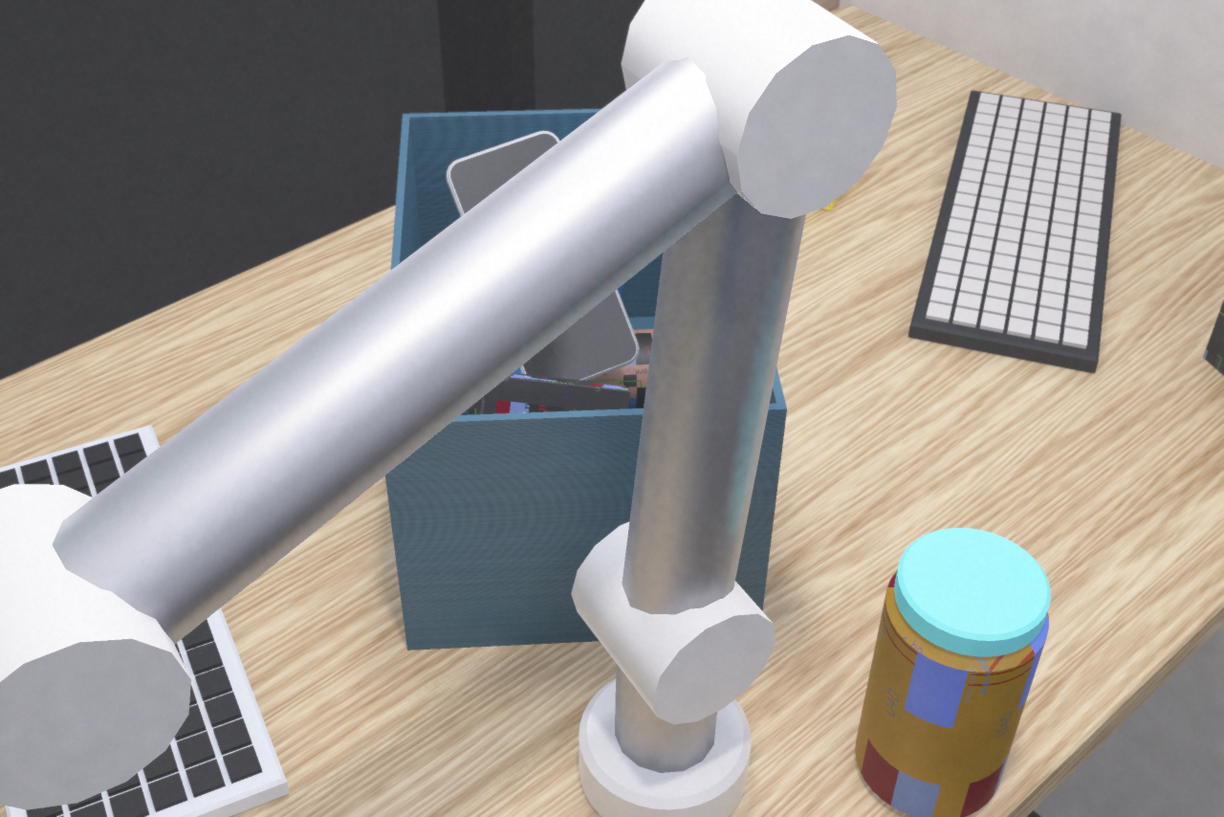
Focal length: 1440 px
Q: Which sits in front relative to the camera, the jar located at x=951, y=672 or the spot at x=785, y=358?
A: The jar located at x=951, y=672
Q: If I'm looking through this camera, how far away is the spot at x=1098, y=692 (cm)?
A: 79 centimeters
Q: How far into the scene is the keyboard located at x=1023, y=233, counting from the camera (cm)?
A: 111 centimeters
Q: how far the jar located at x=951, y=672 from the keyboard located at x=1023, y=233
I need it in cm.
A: 55 centimeters
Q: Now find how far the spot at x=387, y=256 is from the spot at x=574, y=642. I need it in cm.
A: 40 centimeters
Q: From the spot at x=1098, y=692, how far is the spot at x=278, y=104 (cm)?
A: 262 centimeters
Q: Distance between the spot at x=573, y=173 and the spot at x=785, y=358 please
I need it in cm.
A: 56 centimeters
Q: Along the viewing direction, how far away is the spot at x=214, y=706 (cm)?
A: 76 centimeters
